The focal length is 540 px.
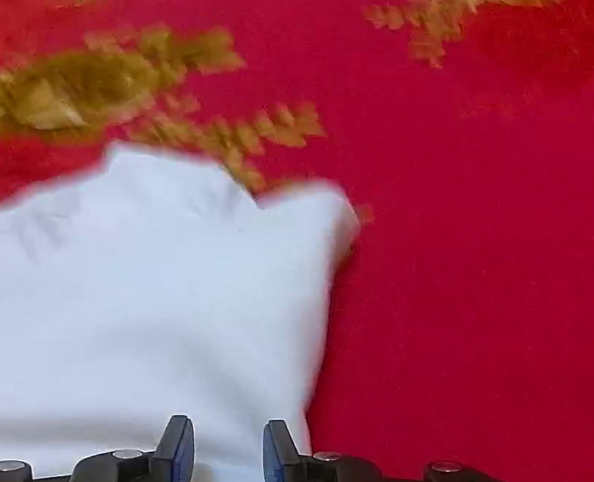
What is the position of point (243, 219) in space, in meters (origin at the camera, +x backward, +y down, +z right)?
(-0.254, -0.010, -0.025)

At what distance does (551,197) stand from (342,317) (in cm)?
14.9

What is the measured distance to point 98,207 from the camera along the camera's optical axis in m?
0.30

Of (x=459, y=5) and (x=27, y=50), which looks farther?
(x=27, y=50)

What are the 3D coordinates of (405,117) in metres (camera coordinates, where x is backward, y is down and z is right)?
(-0.354, -0.083, 0.074)

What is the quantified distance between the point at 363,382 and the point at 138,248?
0.13 m

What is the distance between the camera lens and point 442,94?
1.224 ft

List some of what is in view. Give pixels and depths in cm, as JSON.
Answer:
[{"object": "red blanket", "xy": [558, 197], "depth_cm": 29.0}, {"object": "white shirt", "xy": [32, 326], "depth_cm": 23.5}]

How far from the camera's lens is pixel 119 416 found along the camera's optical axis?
6.74 inches

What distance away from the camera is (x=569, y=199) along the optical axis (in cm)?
28.8

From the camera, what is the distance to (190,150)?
35.4 centimetres

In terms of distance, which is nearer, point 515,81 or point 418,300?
point 418,300

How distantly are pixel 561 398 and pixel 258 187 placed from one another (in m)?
0.20

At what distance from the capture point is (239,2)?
54.3 centimetres

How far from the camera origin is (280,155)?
33.8 cm

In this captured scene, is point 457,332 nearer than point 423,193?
Yes

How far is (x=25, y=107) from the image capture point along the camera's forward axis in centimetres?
44.9

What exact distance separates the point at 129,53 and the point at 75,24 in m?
0.17
